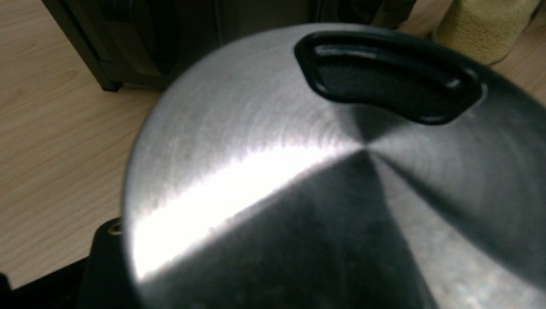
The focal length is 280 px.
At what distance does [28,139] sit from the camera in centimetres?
23.9

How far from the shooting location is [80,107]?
0.264 meters

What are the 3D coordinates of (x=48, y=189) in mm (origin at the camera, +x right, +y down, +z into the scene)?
(-171, 27, 211)

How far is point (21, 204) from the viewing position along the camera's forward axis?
0.667 ft

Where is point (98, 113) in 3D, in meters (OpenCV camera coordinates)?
(-0.164, -0.038, 0.260)

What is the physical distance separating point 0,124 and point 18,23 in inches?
6.74

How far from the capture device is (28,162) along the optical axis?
0.736ft

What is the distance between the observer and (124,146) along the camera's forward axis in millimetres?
239

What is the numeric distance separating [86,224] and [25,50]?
0.243 meters

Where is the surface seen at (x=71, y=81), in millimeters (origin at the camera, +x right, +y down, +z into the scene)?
(-207, -75, 284)

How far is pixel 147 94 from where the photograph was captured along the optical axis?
27.6 centimetres

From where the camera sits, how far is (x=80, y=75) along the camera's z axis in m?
0.289

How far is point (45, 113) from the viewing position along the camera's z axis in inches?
10.14

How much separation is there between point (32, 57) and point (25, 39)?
0.127 feet

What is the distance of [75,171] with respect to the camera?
0.727ft
